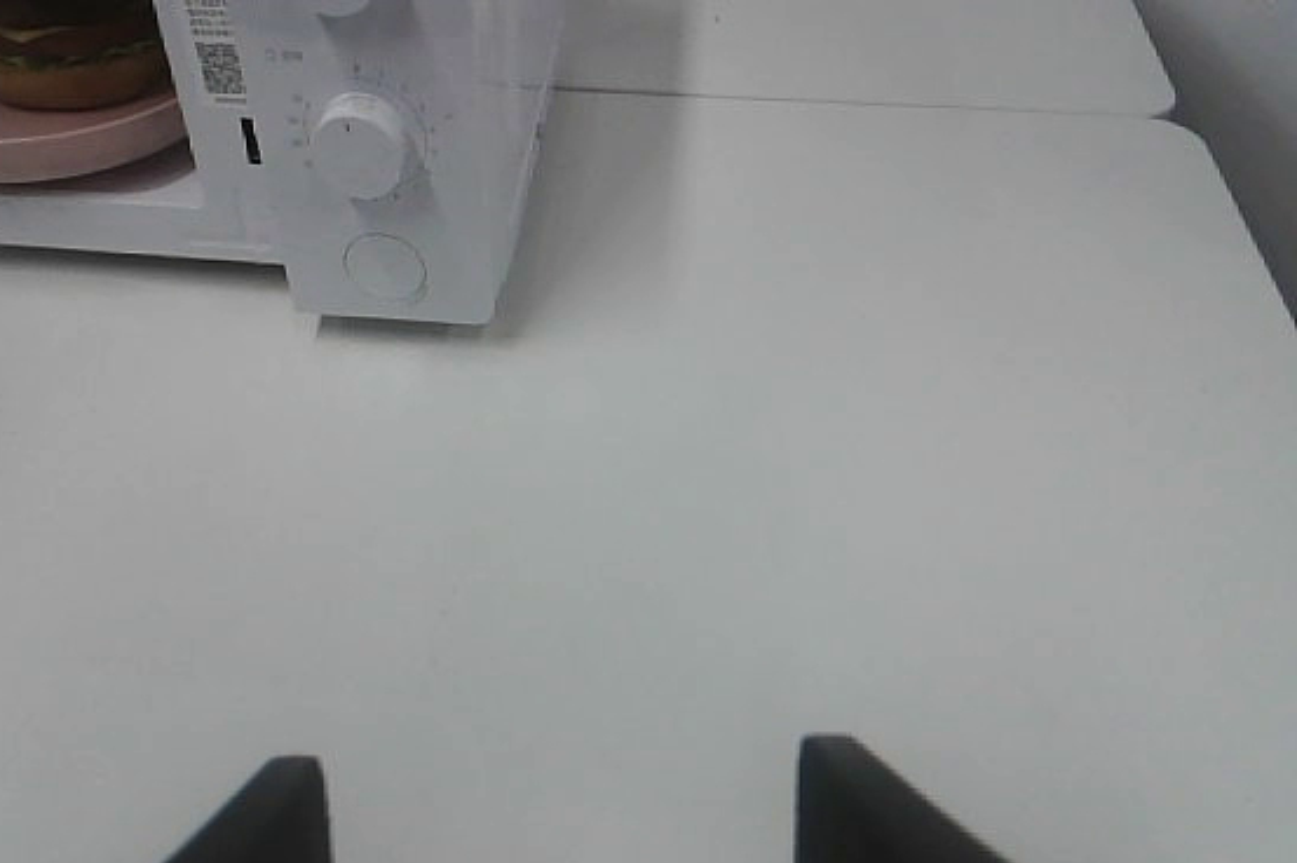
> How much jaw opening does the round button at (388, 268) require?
Best guess: 3.4 centimeters.
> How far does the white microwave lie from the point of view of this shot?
Estimated at 45.2 centimeters.
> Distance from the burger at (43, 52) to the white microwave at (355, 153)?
Straight line: 19.7 centimeters.
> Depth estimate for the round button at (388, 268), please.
Around 51.2 centimeters.
